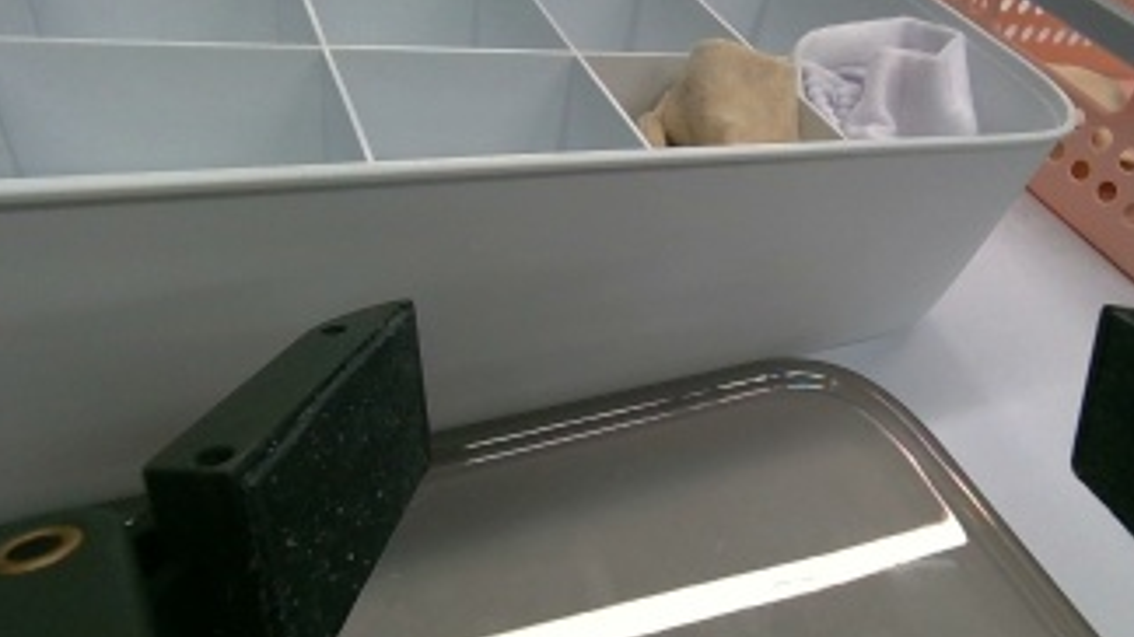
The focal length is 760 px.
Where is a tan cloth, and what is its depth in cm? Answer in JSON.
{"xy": [729, 106], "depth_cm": 20.3}
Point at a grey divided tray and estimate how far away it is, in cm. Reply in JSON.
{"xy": [285, 110], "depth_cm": 17.4}
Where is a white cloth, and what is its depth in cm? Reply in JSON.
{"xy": [883, 68], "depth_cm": 22.5}
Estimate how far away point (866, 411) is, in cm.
20.8
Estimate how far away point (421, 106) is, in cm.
18.9
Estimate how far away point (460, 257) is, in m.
0.129
